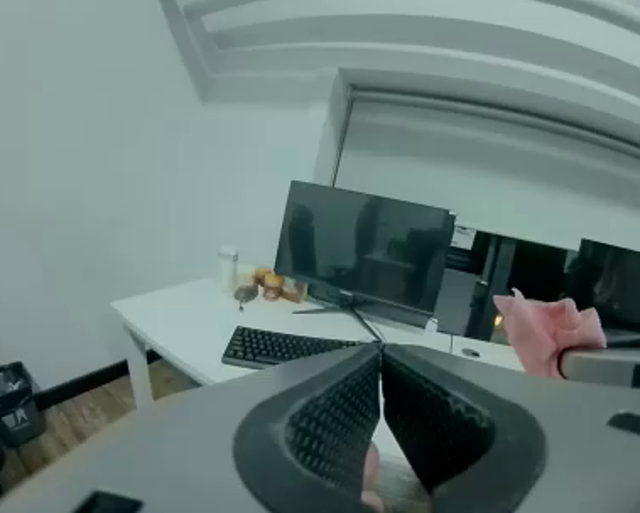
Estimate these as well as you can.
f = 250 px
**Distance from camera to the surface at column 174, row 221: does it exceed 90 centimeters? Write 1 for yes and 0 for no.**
1

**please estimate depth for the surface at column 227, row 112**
128.5 centimeters

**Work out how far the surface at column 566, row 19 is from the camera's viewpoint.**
43.4 centimeters

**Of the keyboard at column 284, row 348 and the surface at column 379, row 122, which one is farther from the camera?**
the surface at column 379, row 122

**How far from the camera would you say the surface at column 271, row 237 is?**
123.9 centimeters

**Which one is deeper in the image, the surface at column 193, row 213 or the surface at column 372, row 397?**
the surface at column 193, row 213

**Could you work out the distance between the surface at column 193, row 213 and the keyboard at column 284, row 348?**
108.4 centimeters

